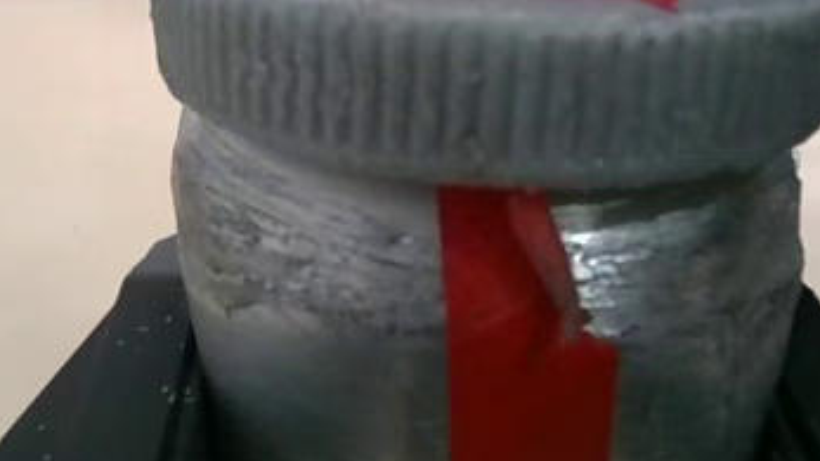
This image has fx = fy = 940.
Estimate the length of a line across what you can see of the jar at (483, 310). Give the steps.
True span ≈ 4.1 cm
Opposite edges: (192, 310), (792, 310)
Span in the image = 792 − 192 = 600 px
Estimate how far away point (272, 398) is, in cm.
6.2
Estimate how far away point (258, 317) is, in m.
0.06
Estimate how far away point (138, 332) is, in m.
0.07
